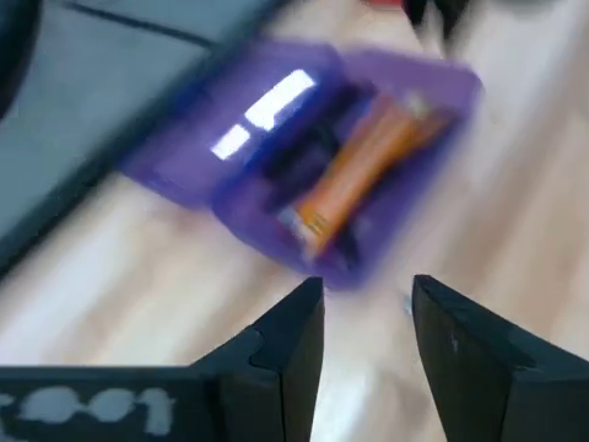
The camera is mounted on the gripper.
Looking at this photo, what's the depth of point (513,348)? Measure in meters. about 0.062 meters
Straight-line distance, point (547,276) to point (221,65)? Measure in meters. about 0.391 meters
Report the depth difference of point (221,65) with respect to point (414,220). Measure in meters. about 0.165 meters
By how much does the camera's distance to point (563,33) exceed its distance to point (312,271)? Measure in meters. about 0.073 meters
So how far away from us is point (80,329) in this picture? Measure in meters. about 0.325 meters
